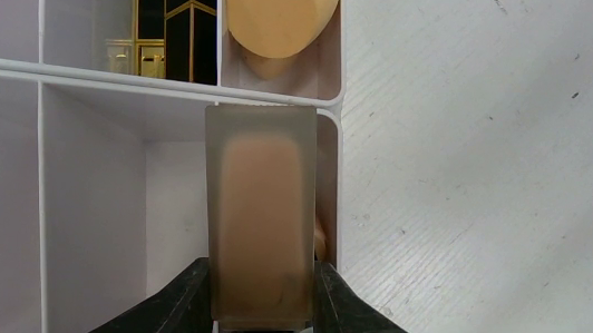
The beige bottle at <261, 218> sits thirteen centimetres from the camera.
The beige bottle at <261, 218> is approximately three centimetres in width.
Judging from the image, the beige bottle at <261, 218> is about seven centimetres long.
